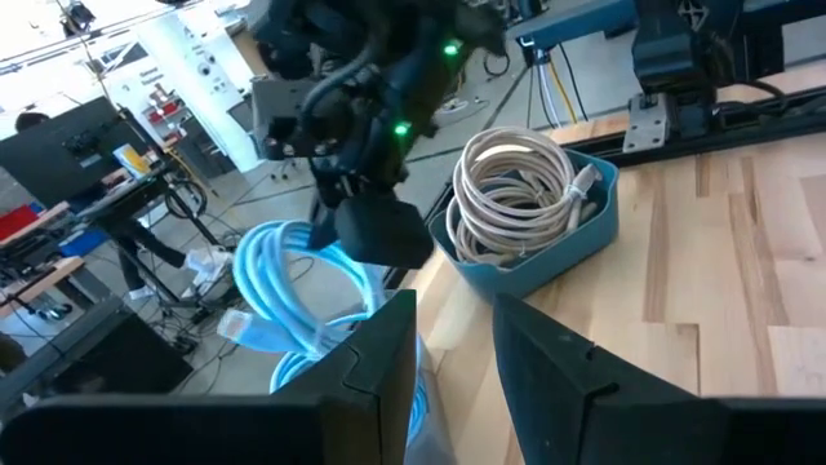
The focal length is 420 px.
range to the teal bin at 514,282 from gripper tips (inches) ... 13.6
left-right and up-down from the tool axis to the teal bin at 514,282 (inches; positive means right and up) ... (3.6, -5.5)
